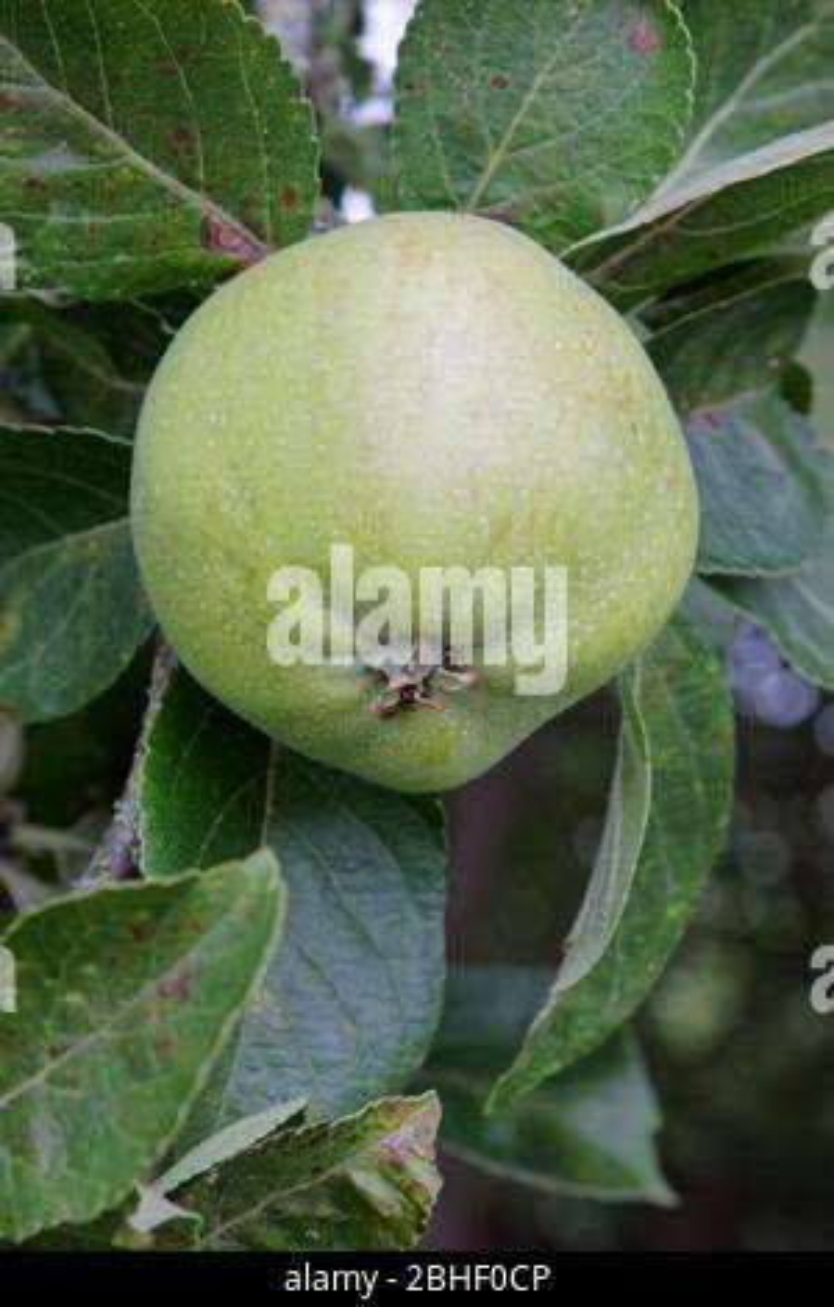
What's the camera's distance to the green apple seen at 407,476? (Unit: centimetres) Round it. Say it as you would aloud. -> thirty-eight centimetres
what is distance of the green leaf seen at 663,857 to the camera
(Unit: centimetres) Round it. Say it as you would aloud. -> fifty-one centimetres
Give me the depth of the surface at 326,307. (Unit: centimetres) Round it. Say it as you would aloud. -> forty centimetres
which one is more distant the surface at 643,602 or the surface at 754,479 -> the surface at 754,479
